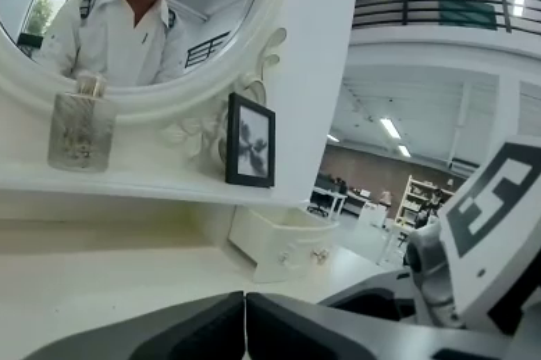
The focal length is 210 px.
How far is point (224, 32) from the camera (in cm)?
33.4
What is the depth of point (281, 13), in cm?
39.3
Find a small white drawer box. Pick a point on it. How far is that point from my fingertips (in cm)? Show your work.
Where the fingertips would meet: at (256, 284), depth ≈ 11.0 cm
Small white drawer box: at (285, 242), depth ≈ 24.1 cm
Ahead = object depth - fingertip depth = 24.1 - 11.0 = 13.1 cm
Right of the fingertips ≈ 4.4 cm
Down from the fingertips ≈ 1.1 cm
Straight-line distance = √(ahead² + right² + down²) = √(13.1² + 4.4² + 1.1²) = 13.9 cm
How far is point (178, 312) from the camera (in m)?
0.081
